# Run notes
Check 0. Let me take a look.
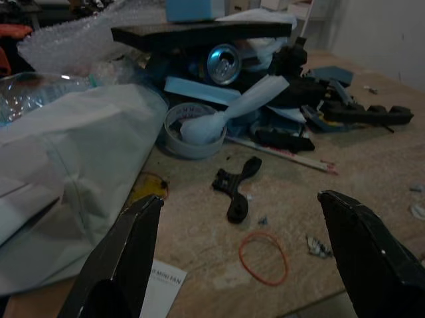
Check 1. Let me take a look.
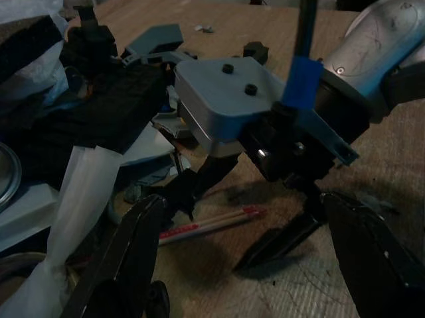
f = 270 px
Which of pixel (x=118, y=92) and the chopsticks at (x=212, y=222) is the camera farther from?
Pixel (x=118, y=92).
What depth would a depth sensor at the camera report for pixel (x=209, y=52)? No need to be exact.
18 in.
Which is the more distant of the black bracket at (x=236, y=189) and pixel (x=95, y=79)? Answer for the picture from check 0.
Pixel (x=95, y=79).
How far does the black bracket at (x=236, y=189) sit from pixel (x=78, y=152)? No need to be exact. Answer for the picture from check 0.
7 in.
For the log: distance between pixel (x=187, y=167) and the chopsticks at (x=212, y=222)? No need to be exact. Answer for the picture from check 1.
3 in.
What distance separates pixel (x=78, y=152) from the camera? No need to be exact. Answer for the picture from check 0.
8 in.
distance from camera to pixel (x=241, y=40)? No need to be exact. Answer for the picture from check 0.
17 in.
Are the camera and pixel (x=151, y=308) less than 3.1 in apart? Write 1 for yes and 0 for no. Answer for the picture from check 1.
0
